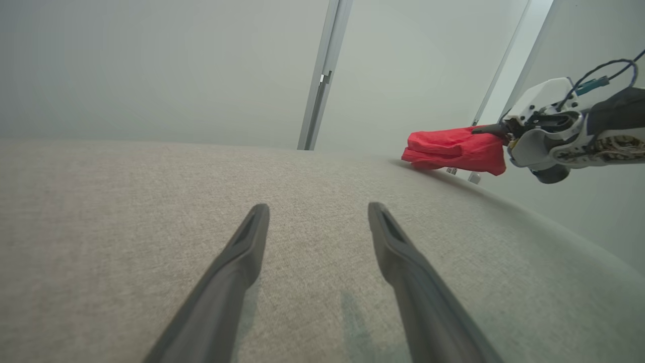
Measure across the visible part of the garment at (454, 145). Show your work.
Physical span ≈ 6.6 cm
Opposite edges: (453, 167), (456, 128)
Span in pixels = √((456 - 453)² + (167 - 128)²) = 39 px
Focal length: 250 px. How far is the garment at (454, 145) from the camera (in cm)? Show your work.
Depth = focal length · physical span / span in pixels = 250 · 6.6 / 39 = 42.3 cm
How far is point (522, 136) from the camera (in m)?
0.35
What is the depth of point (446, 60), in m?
0.95
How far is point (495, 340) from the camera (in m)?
0.13
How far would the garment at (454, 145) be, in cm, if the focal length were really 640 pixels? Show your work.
Depth = focal length · physical span / span in pixels = 640 · 6.6 / 39 = 108.3 cm
